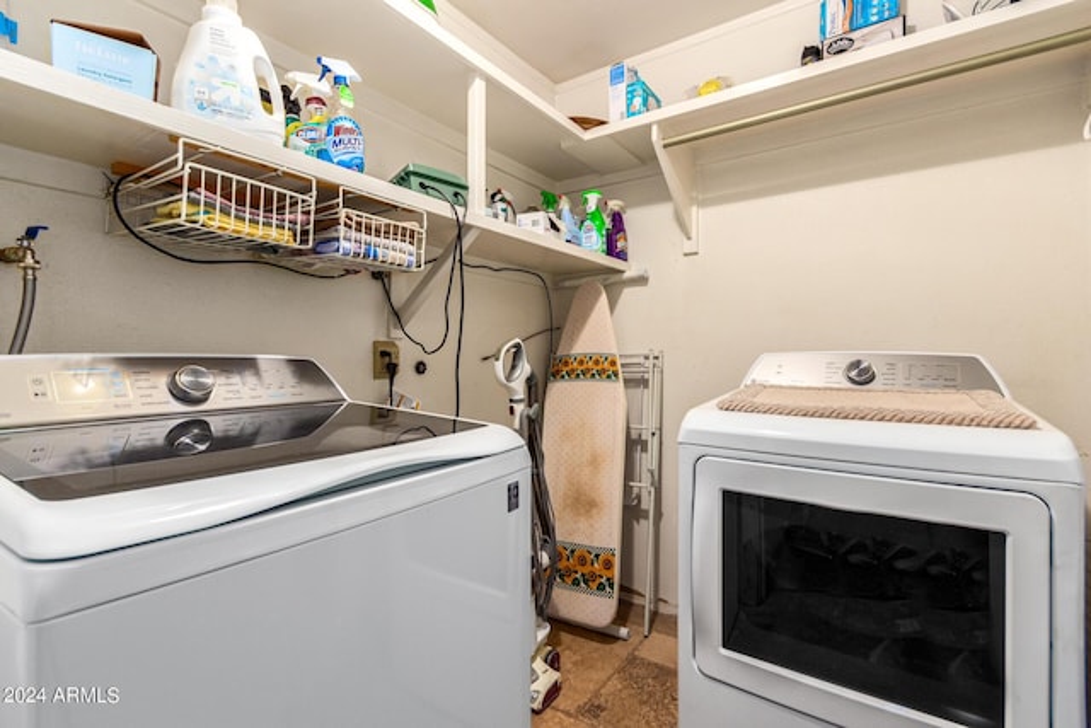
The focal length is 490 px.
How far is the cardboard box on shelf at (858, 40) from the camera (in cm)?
151.8
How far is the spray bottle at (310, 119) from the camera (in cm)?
115.0
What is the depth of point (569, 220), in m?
2.021
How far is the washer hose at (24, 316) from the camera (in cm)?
93.5
